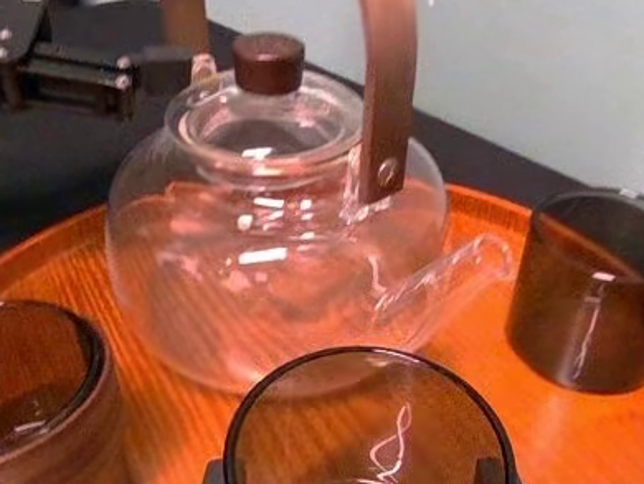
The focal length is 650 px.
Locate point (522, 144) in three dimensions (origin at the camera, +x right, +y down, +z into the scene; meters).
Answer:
(0.142, -0.069, 0.461)

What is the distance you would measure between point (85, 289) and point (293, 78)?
15.4cm

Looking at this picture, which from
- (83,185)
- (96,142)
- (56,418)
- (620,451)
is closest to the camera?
(56,418)

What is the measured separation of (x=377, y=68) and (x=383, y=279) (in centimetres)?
7.5

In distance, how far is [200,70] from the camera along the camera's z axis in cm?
28.0

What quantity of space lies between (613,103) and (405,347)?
0.817ft

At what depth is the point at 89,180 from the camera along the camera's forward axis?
0.424 metres

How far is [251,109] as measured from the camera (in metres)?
0.248

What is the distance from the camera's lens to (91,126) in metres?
0.495

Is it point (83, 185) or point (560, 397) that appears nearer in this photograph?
point (560, 397)

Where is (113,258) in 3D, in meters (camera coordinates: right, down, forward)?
(-0.082, 0.007, 0.259)

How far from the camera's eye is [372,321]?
0.768 ft

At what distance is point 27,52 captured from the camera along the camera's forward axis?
252 mm

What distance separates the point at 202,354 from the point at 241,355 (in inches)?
0.62

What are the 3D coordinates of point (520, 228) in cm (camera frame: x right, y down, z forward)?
(10.9, -0.7, 35.5)

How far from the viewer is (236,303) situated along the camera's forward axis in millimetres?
231

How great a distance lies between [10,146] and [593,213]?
1.283ft

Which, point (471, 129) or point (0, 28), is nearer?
point (0, 28)

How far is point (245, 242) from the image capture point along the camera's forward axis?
229 mm

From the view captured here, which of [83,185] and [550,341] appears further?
[83,185]

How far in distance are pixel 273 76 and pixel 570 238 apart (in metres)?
0.141

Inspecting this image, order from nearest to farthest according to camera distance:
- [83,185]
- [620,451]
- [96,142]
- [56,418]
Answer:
[56,418]
[620,451]
[83,185]
[96,142]

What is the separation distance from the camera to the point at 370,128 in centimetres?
20.5
